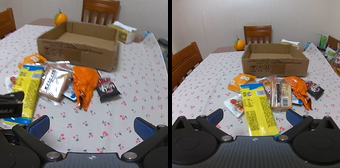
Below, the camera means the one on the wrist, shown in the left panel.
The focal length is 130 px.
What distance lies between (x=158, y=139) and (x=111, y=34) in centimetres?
56.6

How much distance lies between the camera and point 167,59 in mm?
542

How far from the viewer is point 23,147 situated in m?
0.058

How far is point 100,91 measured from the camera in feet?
1.077

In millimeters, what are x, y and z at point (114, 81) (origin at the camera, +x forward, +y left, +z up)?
(381, -91, 7)

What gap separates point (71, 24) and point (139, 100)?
0.452m

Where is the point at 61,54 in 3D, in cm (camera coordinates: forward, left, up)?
(40.4, 7.1, 9.3)

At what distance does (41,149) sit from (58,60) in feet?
1.257

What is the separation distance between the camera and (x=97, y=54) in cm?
37.6

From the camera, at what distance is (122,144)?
24.0 centimetres

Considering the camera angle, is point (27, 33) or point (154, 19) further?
point (154, 19)

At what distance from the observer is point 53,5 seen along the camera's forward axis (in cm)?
134.6

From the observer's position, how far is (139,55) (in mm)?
525

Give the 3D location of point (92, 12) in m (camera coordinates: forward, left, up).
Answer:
(1.259, -0.086, 0.769)

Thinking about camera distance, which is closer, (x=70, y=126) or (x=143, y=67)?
(x=70, y=126)

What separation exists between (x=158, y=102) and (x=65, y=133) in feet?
0.885

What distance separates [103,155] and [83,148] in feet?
0.646

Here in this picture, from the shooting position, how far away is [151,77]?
1.364 ft

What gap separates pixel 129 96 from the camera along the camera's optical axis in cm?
34.1

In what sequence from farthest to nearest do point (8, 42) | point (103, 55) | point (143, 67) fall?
point (8, 42)
point (143, 67)
point (103, 55)

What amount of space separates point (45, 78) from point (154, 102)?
30.2cm

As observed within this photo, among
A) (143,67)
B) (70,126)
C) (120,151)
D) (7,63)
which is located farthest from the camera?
(143,67)

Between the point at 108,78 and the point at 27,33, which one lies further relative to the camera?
the point at 27,33
